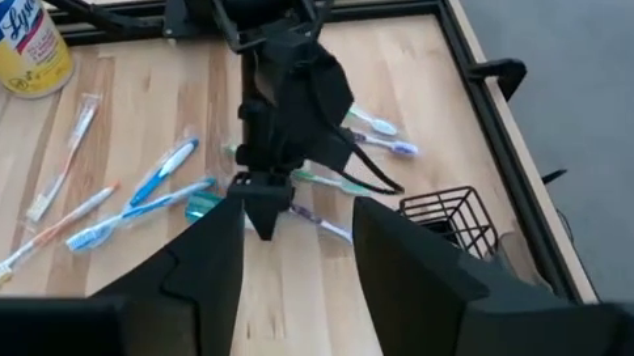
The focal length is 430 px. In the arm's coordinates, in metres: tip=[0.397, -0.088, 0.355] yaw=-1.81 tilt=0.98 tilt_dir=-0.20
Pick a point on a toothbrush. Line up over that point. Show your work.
Toothbrush: at (93, 236)
Going straight down, the gripper lands: below the picture
Gap right in the picture: about -0.224 m
Gap up in the picture: about 0.146 m
Picture right, in the arm's axes = (cos(yaw), sin(yaw)) = (cos(-1.81), sin(-1.81)) = (-0.237, -0.972)
Picture up, in the arm's axes = (-sin(yaw), cos(yaw)) = (0.972, -0.237)
Move = gap right * picture right + gap up * picture up = -0.224 * (-0.237, -0.972) + 0.146 * (0.972, -0.237) = (0.195, 0.183) m
Target = tip + move = (0.397, -0.088) + (0.195, 0.183) = (0.592, 0.095) m
Length of the move = sqrt(0.195^2 + 0.183^2) = 0.267 m
Lined up before the move (within 0.02 m)? 0.267 >= 0.02, so no
